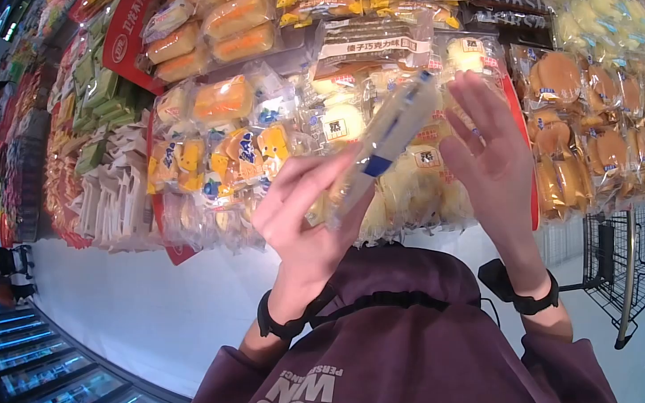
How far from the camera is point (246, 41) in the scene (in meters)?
0.33

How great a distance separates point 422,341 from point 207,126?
0.40 metres

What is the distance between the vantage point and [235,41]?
0.33 metres

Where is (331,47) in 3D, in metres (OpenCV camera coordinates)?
(0.003, -0.196, 0.313)

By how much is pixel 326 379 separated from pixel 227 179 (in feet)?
0.89

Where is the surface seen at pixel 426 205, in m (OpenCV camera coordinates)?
(0.132, 0.005, 0.334)

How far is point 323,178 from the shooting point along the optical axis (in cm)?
18.2

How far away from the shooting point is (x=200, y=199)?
367mm

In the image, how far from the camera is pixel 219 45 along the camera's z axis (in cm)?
33.8

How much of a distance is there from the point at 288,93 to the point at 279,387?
1.213ft

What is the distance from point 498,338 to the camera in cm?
21.6

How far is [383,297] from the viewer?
380 millimetres

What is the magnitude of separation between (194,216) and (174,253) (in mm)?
93

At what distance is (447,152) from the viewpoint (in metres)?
0.18

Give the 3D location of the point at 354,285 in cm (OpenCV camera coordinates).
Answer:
(5.0, 13.8, 43.6)

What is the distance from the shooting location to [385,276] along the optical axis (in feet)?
1.34
